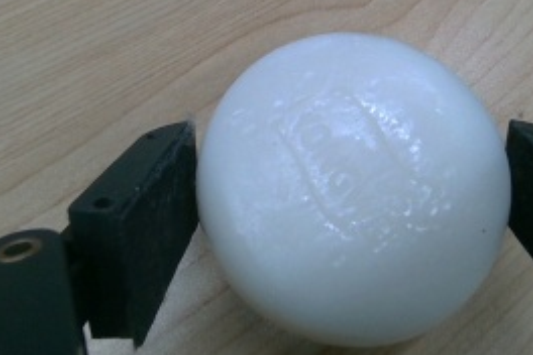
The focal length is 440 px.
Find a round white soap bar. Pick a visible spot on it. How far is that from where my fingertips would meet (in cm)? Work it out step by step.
Where the fingertips would meet: at (342, 152), depth ≈ 11.4 cm
Round white soap bar: at (354, 172), depth ≈ 7.2 cm
Ahead = object depth − fingertip depth = 7.2 − 11.4 = -4.2 cm
Right of the fingertips ≈ -0.2 cm
Down from the fingertips ≈ 0.1 cm
Distance = √(ahead² + right² + down²) = √((-4.2)² + (-0.2)² + 0.1²) = 4.2 cm
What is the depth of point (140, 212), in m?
0.069
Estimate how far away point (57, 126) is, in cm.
12.5
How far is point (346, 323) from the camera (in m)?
0.068
